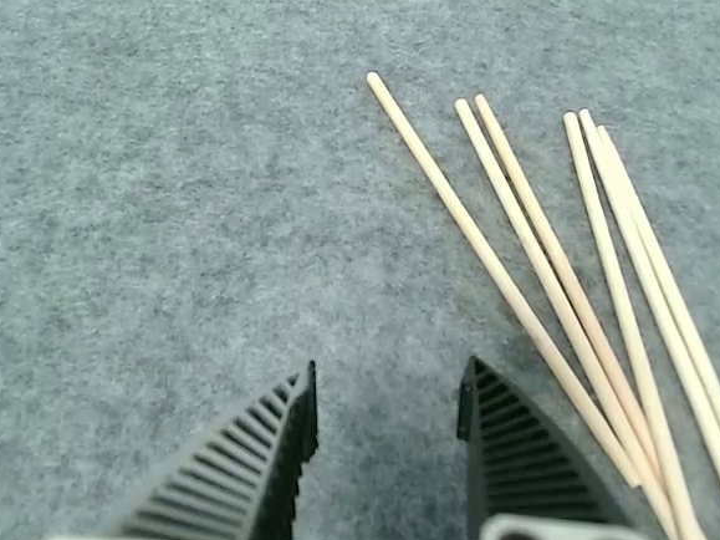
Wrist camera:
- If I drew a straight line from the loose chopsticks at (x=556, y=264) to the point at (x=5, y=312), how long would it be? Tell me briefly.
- From the loose chopsticks at (x=556, y=264) to the point at (x=5, y=312) it is 19.7 centimeters.
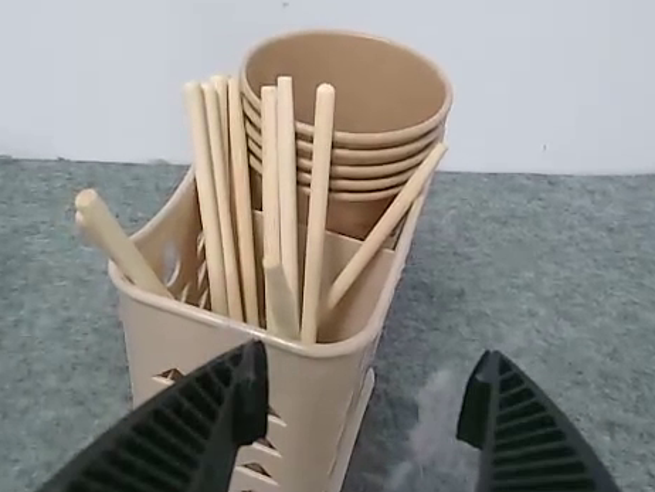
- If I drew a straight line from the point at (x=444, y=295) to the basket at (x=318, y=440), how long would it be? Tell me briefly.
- From the point at (x=444, y=295) to the basket at (x=318, y=440) it is 24.2 centimeters.
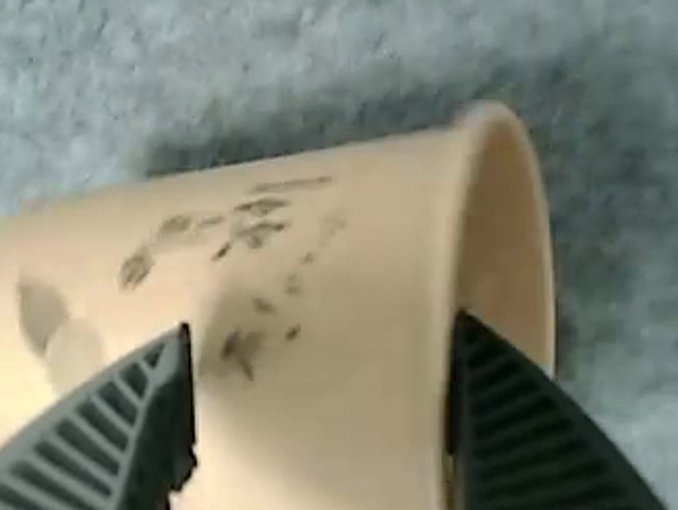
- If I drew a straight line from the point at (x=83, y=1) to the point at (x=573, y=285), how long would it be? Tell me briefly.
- From the point at (x=83, y=1) to the point at (x=573, y=285) it is 11.6 centimeters.
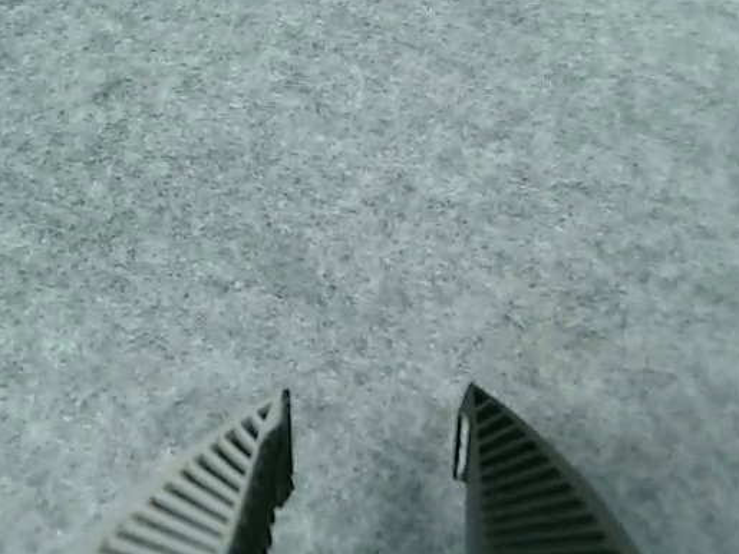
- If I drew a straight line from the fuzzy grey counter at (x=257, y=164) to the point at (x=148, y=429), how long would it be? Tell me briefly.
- From the fuzzy grey counter at (x=257, y=164) to the point at (x=148, y=429) it is 9.7 centimeters.
